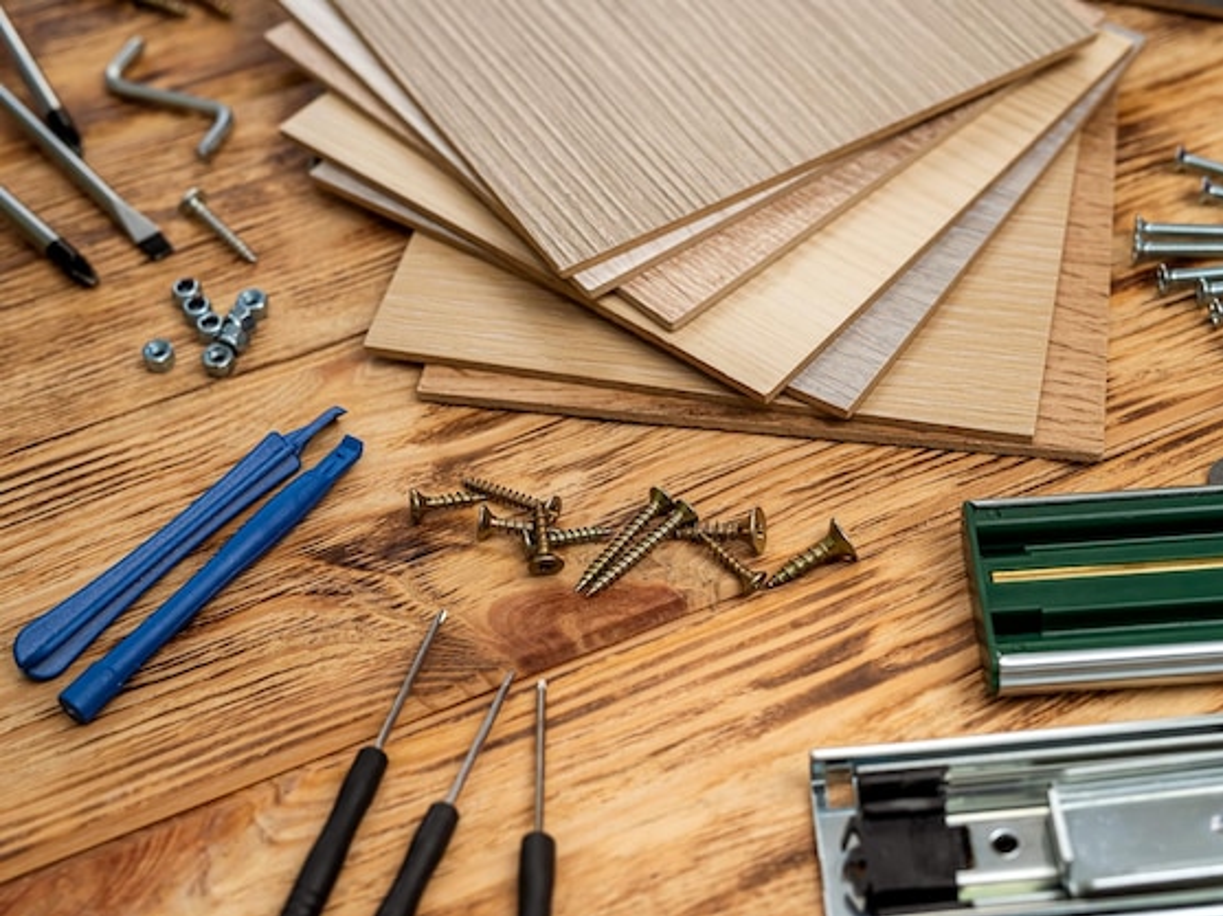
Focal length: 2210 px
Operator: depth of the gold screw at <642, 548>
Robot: 41.0 cm.
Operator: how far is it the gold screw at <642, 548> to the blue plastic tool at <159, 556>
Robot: Around 9.0 cm, point to point.
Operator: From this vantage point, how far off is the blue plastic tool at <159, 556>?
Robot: Its depth is about 41.1 cm.
